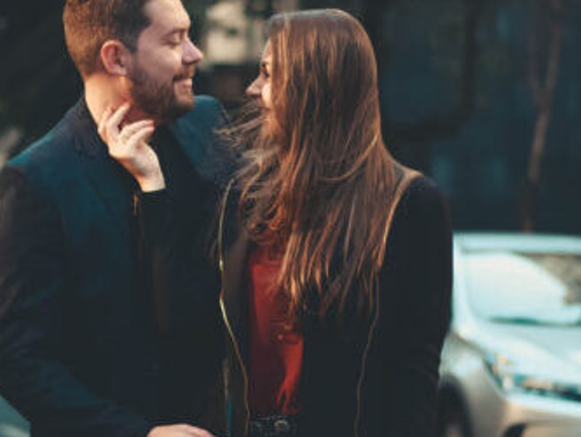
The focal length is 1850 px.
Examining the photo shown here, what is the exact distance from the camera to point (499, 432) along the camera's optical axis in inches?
384

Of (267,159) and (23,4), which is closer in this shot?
(267,159)

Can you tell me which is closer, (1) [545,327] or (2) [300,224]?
(2) [300,224]

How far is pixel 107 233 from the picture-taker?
338 cm

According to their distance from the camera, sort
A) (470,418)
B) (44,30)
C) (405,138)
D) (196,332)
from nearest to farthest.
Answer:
(196,332), (470,418), (405,138), (44,30)

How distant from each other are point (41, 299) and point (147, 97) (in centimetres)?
43

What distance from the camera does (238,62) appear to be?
3231 centimetres

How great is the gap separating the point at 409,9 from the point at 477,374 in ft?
49.6

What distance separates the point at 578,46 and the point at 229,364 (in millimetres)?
23035

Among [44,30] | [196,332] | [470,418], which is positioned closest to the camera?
[196,332]

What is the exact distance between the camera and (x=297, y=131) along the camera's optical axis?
3.42 metres

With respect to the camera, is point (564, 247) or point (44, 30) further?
point (44, 30)

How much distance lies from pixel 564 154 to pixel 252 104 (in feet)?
77.2

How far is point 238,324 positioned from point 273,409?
180 mm

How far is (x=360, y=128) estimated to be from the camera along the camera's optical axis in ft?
11.3

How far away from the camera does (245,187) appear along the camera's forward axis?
3439mm

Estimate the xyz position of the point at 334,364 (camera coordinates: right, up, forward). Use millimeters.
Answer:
(80, -267, 3391)

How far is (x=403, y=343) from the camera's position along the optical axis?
3455mm

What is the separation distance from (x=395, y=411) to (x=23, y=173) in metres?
0.82

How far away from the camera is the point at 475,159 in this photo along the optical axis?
92.6ft

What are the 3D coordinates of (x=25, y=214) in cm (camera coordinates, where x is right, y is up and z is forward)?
(-48, 1, 335)

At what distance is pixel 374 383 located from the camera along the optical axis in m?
3.45

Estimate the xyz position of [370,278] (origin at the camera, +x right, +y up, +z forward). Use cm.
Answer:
(15, -11, 340)
